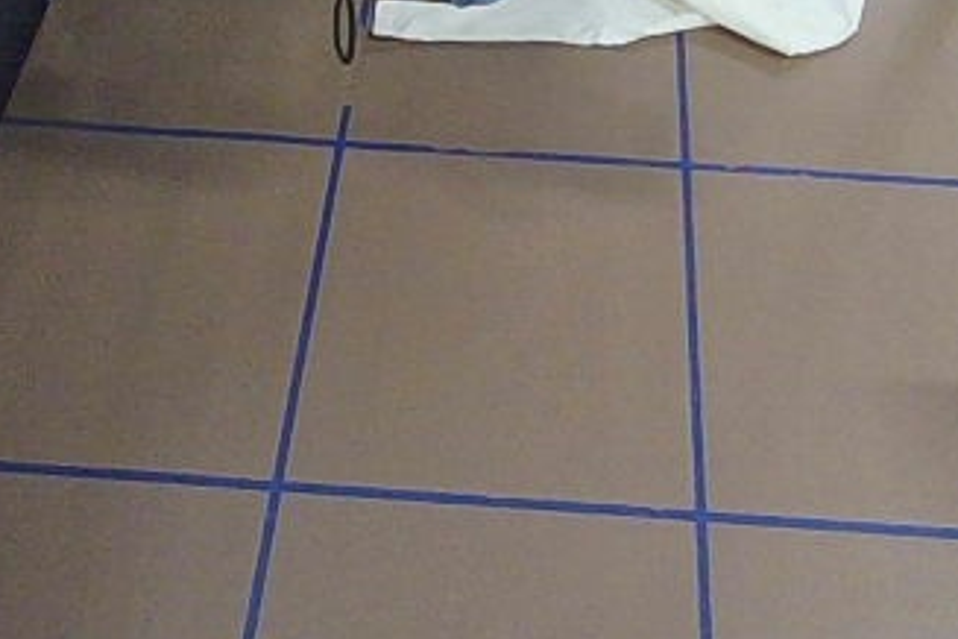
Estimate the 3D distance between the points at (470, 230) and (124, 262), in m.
0.37
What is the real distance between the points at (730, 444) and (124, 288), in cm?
64.4
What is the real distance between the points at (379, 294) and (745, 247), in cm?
40.0
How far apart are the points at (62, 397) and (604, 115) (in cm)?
66.4
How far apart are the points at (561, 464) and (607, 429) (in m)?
0.06
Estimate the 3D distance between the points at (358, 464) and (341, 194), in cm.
31.7
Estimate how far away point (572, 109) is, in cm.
128.9
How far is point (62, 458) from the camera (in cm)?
103.6
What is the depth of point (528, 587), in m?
0.97
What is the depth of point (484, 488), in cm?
102.0
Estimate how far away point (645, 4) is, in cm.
138.0
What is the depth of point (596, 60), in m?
1.33
